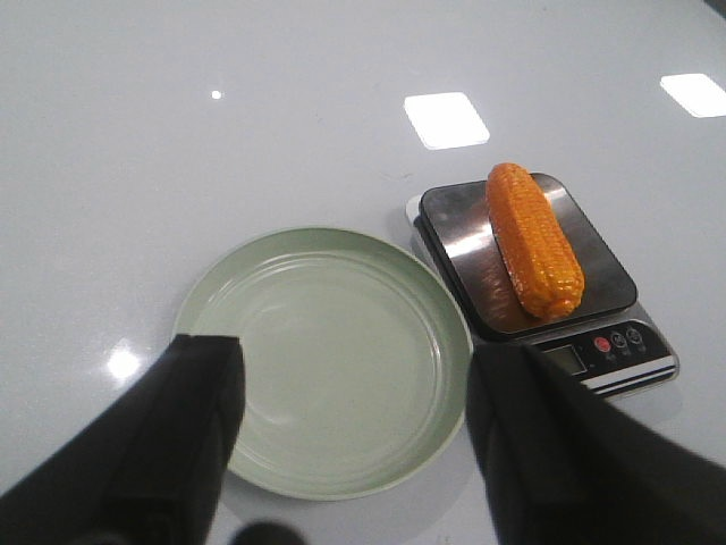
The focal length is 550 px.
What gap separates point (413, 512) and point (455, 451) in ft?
0.158

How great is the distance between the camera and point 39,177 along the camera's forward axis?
0.456m

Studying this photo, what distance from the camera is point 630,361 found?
0.398m

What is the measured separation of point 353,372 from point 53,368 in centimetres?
19.2

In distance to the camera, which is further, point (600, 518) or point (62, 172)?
point (62, 172)

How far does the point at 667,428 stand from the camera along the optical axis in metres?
0.397

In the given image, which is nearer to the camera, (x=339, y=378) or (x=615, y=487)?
(x=615, y=487)

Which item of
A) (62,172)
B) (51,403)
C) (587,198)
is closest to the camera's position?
(51,403)

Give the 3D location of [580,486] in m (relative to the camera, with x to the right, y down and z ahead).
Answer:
(0.030, 0.033, 0.077)

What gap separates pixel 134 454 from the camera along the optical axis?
7.8 centimetres

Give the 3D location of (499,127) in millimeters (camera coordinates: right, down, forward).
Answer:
(145, -127, 593)

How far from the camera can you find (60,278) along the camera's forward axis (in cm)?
39.9

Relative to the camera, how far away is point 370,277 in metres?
0.425

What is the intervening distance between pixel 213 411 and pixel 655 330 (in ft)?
1.353

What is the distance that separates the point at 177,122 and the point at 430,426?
35.9cm

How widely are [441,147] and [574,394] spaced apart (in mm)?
486

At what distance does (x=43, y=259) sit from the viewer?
0.408 m

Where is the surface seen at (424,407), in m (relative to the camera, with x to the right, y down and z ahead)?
(0.040, 0.104, 0.364)

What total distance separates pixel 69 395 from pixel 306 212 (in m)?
0.220

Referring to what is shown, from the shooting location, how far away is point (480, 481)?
13.82 inches

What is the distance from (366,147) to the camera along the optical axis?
54.0cm

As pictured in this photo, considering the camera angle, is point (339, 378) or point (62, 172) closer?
point (339, 378)

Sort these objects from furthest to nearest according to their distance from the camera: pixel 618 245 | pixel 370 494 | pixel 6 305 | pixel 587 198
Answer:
pixel 587 198 > pixel 618 245 > pixel 6 305 > pixel 370 494
